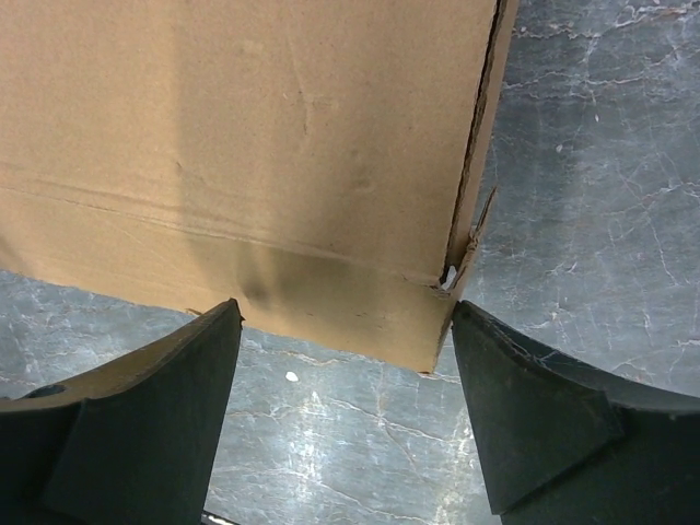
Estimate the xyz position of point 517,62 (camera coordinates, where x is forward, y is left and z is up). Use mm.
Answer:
(159, -63, 75)

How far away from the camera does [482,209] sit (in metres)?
0.181

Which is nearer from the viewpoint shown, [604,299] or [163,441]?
[163,441]

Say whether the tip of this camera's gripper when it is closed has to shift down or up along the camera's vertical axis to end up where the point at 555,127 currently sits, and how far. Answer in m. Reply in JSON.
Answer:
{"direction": "up", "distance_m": 0.069}

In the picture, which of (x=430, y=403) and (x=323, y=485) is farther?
(x=323, y=485)

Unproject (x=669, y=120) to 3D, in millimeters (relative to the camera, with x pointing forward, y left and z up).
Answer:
(152, -115, 51)

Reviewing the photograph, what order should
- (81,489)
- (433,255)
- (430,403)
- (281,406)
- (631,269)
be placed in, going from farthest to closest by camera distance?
(281,406) → (430,403) → (631,269) → (433,255) → (81,489)

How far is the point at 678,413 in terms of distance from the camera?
4.8 cm

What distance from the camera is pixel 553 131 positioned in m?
0.164

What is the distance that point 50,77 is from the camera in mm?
125

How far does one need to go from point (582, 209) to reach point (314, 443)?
0.650ft

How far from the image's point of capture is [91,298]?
0.898ft

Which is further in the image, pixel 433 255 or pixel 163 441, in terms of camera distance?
pixel 433 255

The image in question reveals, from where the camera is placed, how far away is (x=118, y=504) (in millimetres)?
74

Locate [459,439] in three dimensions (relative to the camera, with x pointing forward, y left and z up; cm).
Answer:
(22.9, -5.9, -9.4)

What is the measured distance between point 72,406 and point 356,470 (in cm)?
23.0

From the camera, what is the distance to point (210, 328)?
118 millimetres

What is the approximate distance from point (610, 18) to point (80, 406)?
18.7 centimetres

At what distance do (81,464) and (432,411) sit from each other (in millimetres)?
192

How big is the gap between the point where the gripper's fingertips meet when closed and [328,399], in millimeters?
114

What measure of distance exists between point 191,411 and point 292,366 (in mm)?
143

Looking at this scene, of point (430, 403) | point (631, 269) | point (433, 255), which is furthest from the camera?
point (430, 403)

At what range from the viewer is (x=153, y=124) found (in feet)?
0.403

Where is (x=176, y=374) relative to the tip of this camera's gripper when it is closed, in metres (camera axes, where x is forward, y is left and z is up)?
(-0.055, 0.037, -0.008)

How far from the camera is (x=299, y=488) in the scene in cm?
28.1

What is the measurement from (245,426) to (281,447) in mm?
27

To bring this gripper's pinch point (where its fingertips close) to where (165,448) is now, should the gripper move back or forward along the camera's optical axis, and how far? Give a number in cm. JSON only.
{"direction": "back", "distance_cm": 6.0}
